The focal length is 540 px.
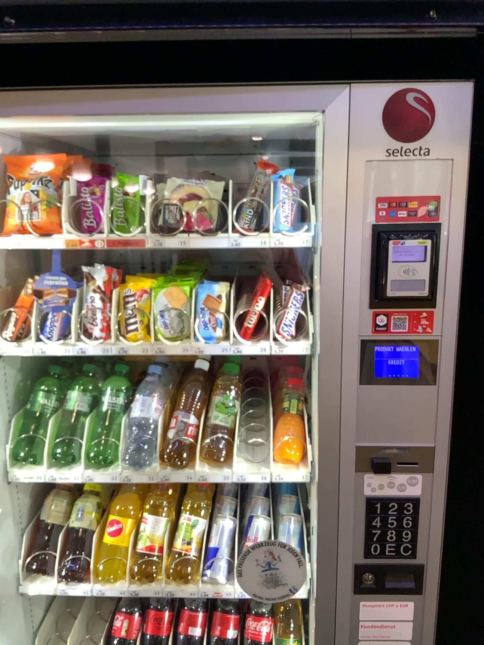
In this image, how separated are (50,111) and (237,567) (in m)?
0.86

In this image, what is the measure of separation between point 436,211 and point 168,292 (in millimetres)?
523

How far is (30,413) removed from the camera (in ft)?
3.82

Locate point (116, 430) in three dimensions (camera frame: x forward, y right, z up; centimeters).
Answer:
(120, -28, -26)

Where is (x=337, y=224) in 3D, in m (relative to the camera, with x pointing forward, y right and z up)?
(0.84, 0.15, 0.14)

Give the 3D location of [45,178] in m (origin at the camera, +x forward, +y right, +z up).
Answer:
(1.08, -0.39, 0.27)

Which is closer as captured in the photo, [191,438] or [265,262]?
[191,438]

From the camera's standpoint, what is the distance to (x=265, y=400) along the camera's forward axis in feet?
4.74

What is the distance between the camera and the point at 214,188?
3.47 ft

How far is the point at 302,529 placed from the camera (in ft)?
3.98

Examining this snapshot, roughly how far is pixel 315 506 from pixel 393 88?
2.27 ft

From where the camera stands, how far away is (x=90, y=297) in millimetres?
1087

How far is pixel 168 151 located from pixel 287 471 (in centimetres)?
96

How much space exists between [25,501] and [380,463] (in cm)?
82

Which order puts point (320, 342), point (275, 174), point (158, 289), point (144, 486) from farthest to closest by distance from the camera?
point (144, 486) → point (158, 289) → point (275, 174) → point (320, 342)

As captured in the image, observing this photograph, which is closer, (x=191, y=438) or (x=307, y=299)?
(x=307, y=299)

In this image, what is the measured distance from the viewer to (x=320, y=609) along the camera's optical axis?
98 cm

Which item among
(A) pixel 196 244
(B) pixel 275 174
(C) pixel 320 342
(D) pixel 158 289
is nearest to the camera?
(C) pixel 320 342

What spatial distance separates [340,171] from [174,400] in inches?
25.5

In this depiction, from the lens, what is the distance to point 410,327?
2.87 feet

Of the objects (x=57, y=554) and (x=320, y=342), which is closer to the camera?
(x=320, y=342)

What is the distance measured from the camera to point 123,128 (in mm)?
1027

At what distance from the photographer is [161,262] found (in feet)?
4.41
